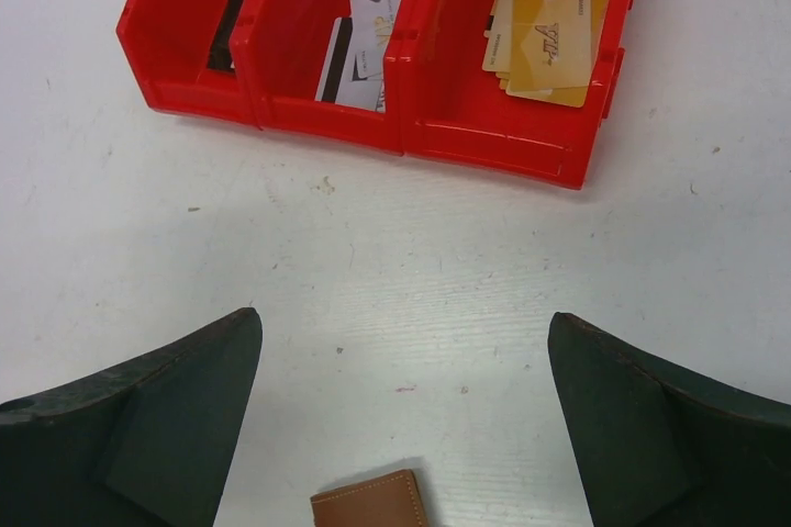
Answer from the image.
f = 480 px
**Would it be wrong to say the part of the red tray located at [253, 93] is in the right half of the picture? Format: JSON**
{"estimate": "yes"}

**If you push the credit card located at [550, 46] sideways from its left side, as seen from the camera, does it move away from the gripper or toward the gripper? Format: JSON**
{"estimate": "away from the gripper"}

